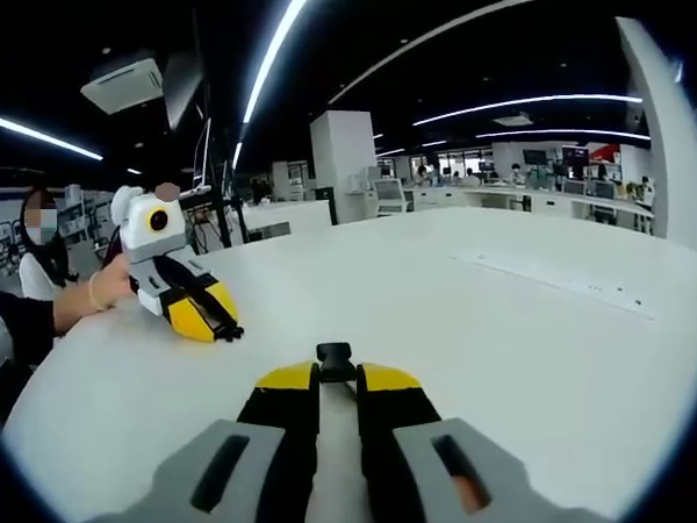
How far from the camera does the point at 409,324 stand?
0.181 metres

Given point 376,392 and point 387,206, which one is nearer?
point 376,392

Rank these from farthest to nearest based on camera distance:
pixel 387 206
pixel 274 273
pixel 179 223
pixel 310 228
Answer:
pixel 387 206 → pixel 310 228 → pixel 274 273 → pixel 179 223

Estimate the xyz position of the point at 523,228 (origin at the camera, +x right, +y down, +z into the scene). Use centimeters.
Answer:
(38.5, -7.2, 43.6)

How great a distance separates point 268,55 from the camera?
194.7cm

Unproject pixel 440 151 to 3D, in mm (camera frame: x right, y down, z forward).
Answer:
(2123, -2498, 4927)

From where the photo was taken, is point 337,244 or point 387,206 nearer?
point 337,244

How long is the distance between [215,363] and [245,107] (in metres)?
4.764

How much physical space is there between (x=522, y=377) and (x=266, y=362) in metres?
0.165

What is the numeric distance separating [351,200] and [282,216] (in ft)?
9.592

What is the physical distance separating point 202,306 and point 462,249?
14.00 inches

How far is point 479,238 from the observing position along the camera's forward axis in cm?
39.5

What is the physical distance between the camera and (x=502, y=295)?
0.642 ft

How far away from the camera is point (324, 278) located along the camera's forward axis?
30.3 centimetres

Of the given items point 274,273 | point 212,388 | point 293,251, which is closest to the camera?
point 212,388

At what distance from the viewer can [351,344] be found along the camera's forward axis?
16.7cm

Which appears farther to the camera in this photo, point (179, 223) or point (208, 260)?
point (208, 260)

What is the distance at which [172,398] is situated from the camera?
0.111 m

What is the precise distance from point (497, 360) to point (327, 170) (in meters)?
5.179

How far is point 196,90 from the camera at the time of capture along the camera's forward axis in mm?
567

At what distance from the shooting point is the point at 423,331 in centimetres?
17.0

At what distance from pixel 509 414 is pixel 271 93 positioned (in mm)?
4667

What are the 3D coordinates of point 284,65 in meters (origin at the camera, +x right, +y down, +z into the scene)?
(-0.895, -2.795, 2.583)
